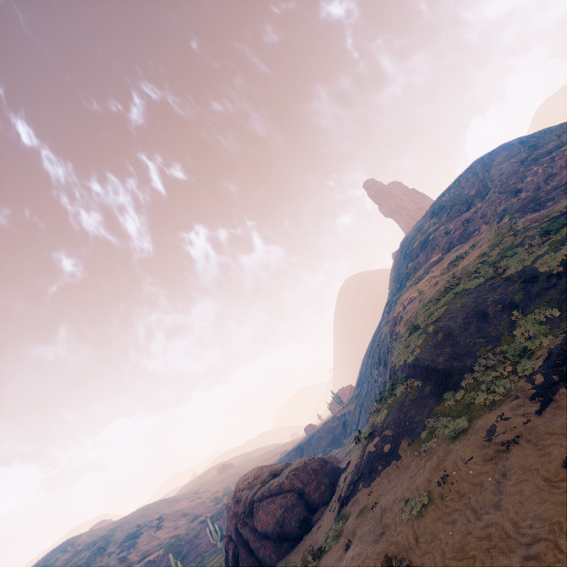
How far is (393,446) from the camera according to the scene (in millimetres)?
14195

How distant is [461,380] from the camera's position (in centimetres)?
1391

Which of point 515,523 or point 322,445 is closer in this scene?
point 515,523

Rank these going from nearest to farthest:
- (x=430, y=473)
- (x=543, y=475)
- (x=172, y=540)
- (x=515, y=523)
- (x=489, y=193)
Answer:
1. (x=515, y=523)
2. (x=543, y=475)
3. (x=430, y=473)
4. (x=489, y=193)
5. (x=172, y=540)

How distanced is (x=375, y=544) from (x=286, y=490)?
33.4 feet

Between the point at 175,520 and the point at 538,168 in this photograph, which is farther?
the point at 175,520

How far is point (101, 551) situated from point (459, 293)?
3162 inches

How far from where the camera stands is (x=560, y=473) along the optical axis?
675 cm

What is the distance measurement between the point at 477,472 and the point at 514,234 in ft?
70.0

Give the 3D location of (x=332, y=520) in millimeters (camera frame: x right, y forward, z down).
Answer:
(2493, 14375, 12017)

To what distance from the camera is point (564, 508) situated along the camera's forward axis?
5883 millimetres

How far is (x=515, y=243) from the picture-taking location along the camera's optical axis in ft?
68.5

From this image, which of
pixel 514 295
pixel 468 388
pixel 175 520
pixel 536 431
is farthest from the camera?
pixel 175 520

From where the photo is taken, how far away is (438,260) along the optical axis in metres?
38.6

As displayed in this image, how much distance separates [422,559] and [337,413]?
54740mm

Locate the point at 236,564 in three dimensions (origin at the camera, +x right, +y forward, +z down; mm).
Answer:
(-3143, 18797, 18650)

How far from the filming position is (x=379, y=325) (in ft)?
189

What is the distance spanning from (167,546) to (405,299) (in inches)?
2286

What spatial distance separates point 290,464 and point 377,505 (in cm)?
1177

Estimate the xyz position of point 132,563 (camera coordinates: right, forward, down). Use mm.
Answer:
(-26441, 49625, 49082)

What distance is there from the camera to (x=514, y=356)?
39.7 ft

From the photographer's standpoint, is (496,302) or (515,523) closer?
(515,523)

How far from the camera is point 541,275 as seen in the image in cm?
1492
